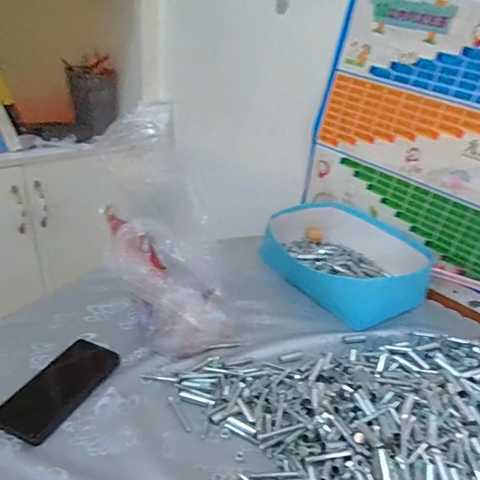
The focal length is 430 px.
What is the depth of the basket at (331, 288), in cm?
84.8
